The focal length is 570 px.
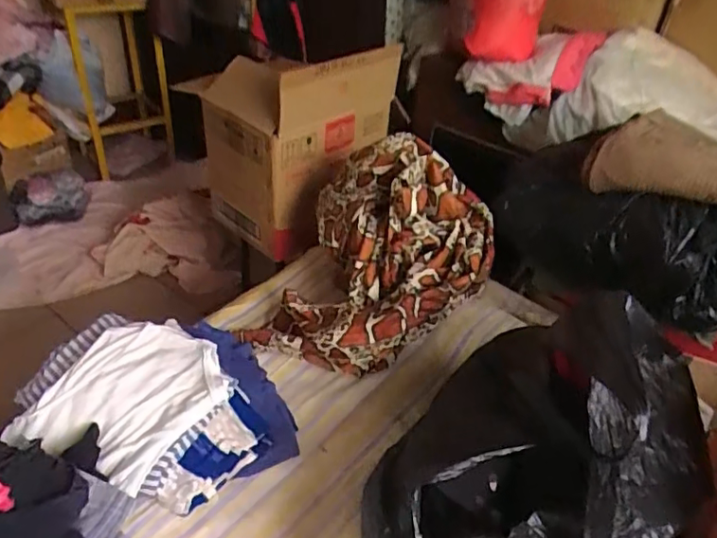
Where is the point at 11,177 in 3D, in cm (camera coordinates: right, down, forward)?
(-111.1, -29.3, 183.2)

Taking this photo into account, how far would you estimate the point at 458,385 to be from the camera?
0.76 m

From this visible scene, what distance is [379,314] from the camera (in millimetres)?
856

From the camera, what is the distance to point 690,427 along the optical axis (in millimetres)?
602

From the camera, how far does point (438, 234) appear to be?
894 mm

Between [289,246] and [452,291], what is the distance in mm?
453

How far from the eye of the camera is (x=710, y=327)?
2.874 ft

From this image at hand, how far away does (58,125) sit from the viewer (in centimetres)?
182.3

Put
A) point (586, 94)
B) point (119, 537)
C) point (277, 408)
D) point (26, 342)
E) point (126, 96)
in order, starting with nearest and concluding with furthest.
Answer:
point (119, 537), point (277, 408), point (586, 94), point (26, 342), point (126, 96)

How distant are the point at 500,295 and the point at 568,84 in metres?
0.60

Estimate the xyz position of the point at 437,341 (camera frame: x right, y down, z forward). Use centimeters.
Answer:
(14.2, 13.1, 102.1)

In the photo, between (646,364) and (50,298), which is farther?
(50,298)

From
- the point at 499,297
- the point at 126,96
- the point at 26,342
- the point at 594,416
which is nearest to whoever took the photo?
the point at 594,416

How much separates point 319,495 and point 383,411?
0.17m

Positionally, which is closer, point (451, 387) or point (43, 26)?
point (451, 387)

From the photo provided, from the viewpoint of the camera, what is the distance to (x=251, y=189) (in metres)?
1.10

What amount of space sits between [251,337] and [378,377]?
22.2cm

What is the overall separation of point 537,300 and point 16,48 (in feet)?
5.05

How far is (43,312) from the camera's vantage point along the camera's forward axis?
160.8cm

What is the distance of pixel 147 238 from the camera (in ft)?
5.54

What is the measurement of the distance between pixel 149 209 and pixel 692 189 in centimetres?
148.3

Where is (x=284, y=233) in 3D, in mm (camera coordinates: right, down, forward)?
(-150, -72, 1154)

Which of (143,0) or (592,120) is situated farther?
(143,0)
